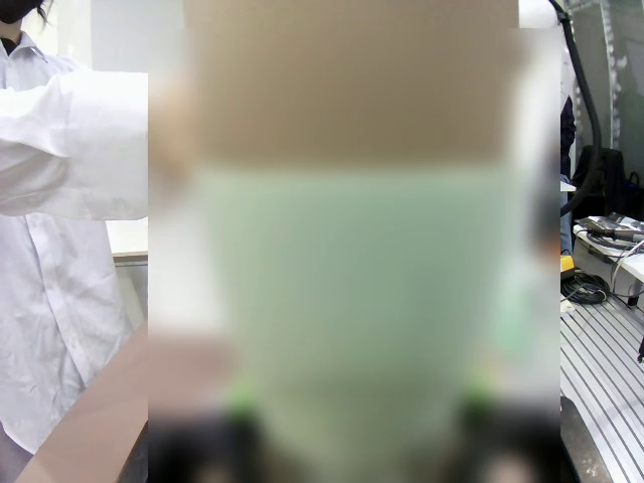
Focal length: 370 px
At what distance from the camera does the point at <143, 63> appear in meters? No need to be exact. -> 1.9 meters
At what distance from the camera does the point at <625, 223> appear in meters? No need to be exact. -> 0.9 meters
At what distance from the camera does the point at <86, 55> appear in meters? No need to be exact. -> 1.5 meters
